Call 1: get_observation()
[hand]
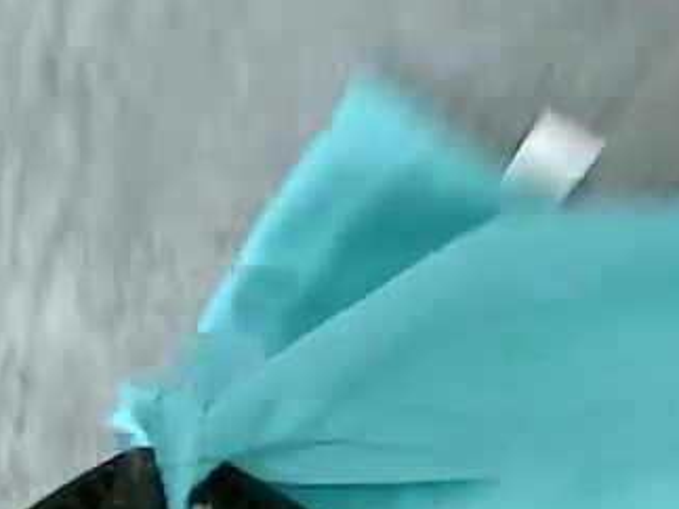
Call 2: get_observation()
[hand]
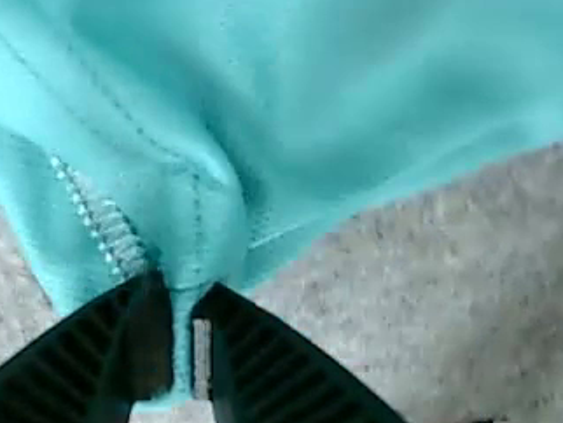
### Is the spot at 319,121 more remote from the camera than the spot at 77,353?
yes

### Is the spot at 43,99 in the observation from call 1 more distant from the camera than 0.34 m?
no

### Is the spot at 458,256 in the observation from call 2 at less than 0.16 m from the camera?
no

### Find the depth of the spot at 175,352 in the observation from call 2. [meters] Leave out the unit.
0.132

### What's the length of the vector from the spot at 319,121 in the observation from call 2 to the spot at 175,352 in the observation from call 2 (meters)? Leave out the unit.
0.048

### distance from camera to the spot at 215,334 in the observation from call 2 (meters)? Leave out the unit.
0.119

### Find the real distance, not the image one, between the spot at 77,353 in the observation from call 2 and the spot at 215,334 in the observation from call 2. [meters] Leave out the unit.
0.021

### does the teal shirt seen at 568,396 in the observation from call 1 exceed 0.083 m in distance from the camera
yes

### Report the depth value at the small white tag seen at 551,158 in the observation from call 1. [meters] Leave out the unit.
0.192

